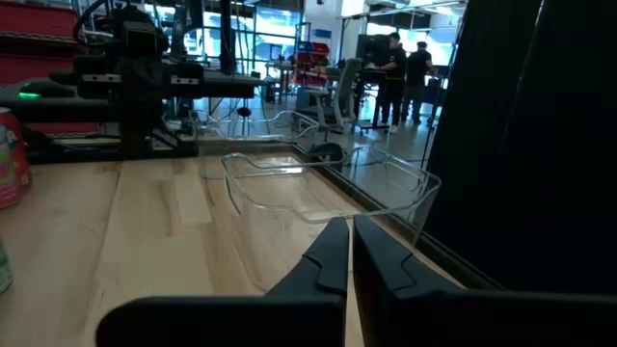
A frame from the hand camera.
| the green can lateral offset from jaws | left: 30 cm |
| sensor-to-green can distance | 30 cm |
